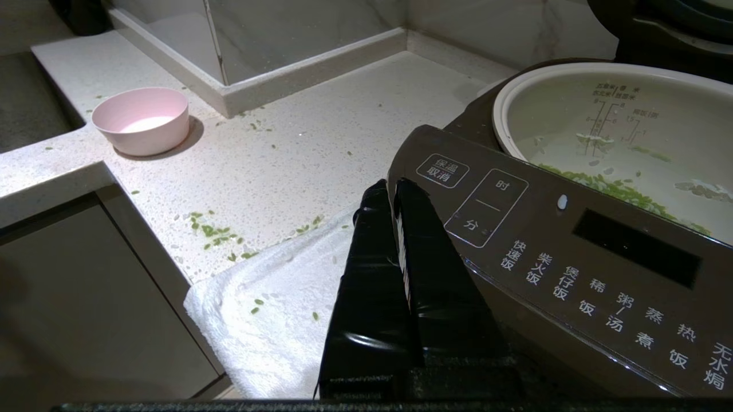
Operator: Can you tell me which is farther away, the rice cooker seen at (572, 246) or the white towel seen at (275, 309)?
Robot: the white towel
Operator: Which is closer to the camera if you compare the surface at (405, 36) and the surface at (515, 126)?
Robot: the surface at (515, 126)
Operator: From the camera's point of view, is the white pot seen at (619, 131) or the surface at (54, 237) farther away?
Robot: the surface at (54, 237)
Operator: Along the viewing direction, how far away is the surface at (164, 200)? Round it.
Robot: approx. 43 centimetres
Operator: Figure out whether the surface at (198, 205) or the surface at (520, 326) is nearer the camera.
Robot: the surface at (520, 326)
Operator: From where this photo was taken, how far away is the surface at (181, 317)? Round it.
Robot: approx. 76 centimetres
